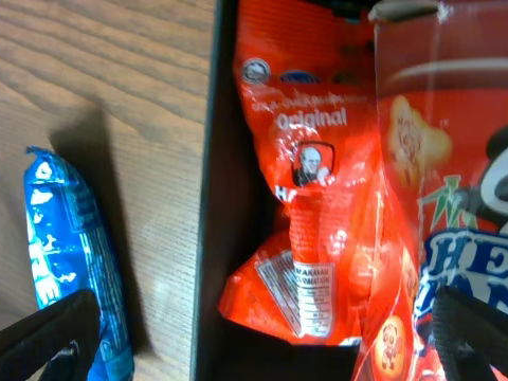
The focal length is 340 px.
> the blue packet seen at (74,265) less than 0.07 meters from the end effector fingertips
No
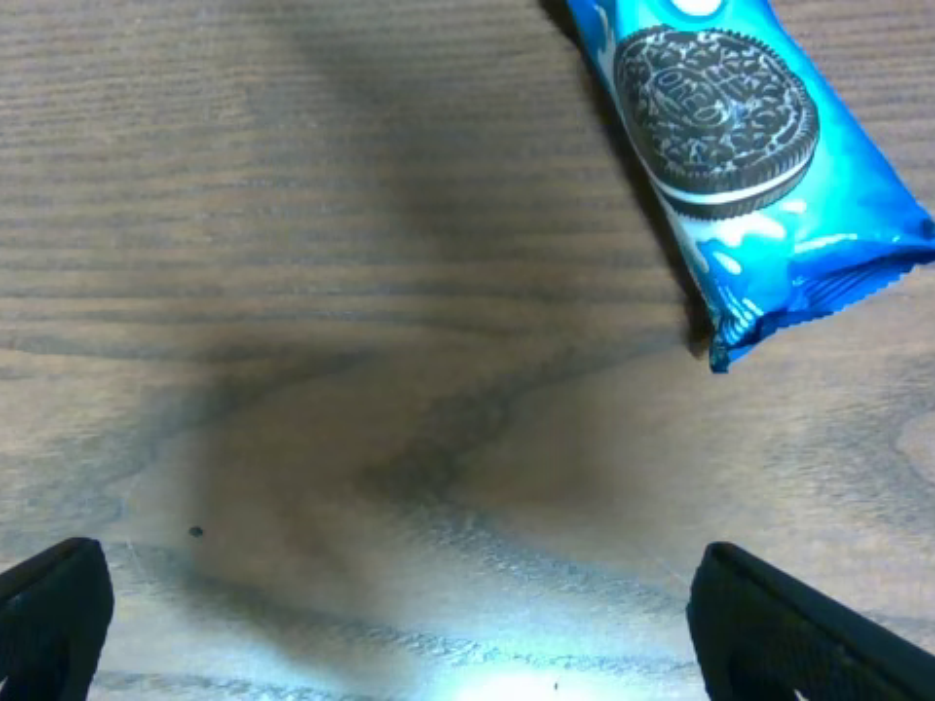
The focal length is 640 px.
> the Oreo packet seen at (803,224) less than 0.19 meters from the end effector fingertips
Yes
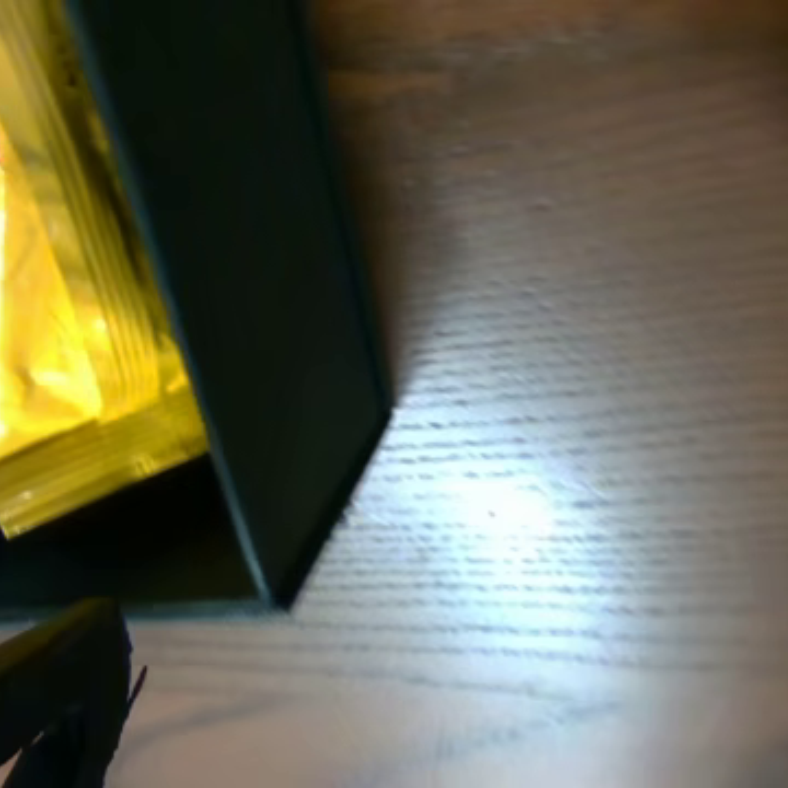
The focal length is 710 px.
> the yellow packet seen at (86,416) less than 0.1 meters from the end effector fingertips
Yes
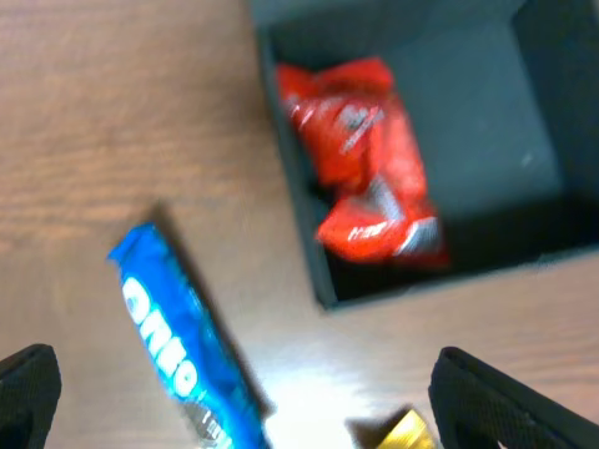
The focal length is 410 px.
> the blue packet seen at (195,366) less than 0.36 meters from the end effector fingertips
Yes
